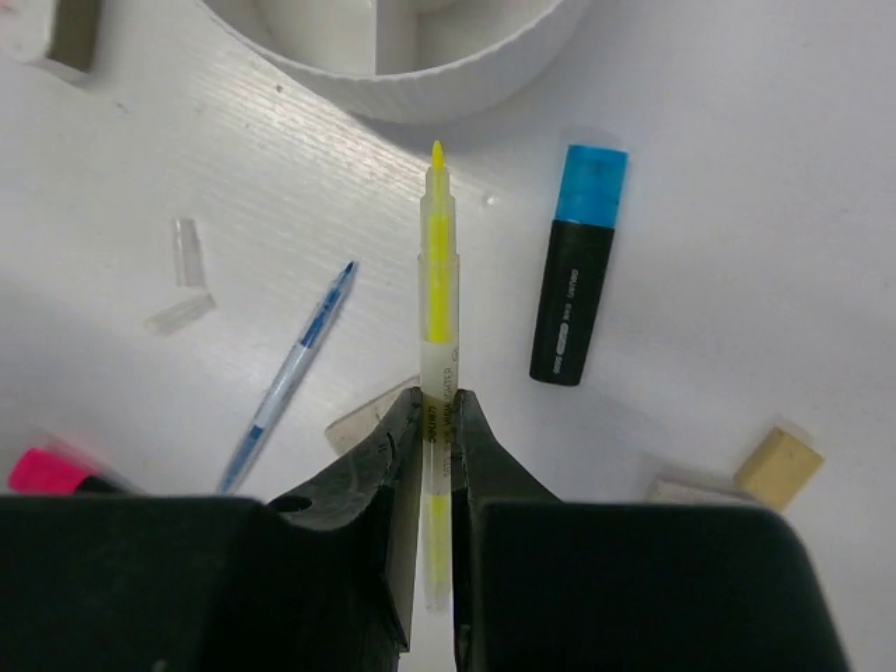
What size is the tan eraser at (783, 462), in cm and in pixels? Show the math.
True size ~ 3.2 cm
Edge pixels: (755, 496), (800, 443)
Size in the image = sqrt((800 - 755)**2 + (496 - 443)**2) = 70 px
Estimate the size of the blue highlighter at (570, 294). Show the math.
True size ~ 10.3 cm
Edge pixels: (554, 382), (598, 148)
Size in the image = sqrt((598 - 554)**2 + (382 - 148)**2) = 238 px
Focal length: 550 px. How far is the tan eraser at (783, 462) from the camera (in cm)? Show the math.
Distance from the camera = focal length * true size / size in the image = 550 * 3.2 / 70 = 25.1 cm
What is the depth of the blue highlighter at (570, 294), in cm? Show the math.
Distance from the camera = focal length * true size / size in the image = 550 * 10.3 / 238 = 23.8 cm
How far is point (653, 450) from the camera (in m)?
0.26
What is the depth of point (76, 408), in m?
0.28
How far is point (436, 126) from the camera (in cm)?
24.5
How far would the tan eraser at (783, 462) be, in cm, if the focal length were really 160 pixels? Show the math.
Distance from the camera = focal length * true size / size in the image = 160 * 3.2 / 70 = 7.3 cm
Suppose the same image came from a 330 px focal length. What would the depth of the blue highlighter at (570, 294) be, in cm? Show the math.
Distance from the camera = focal length * true size / size in the image = 330 * 10.3 / 238 = 14.3 cm
